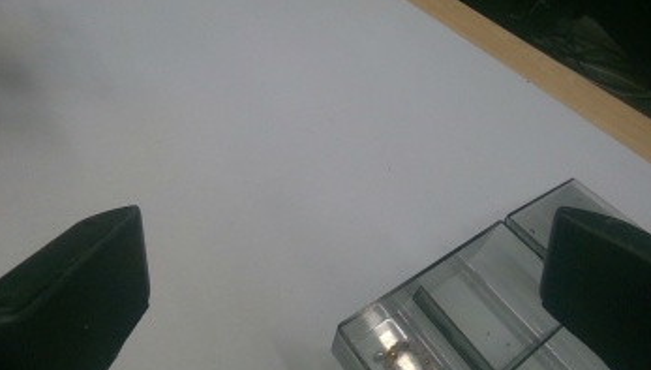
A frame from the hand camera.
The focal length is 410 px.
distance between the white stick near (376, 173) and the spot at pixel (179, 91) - Not in the image.
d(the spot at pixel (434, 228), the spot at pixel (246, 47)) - 0.256 meters.
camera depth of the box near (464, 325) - 0.245 meters.
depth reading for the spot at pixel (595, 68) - 1.690 meters.
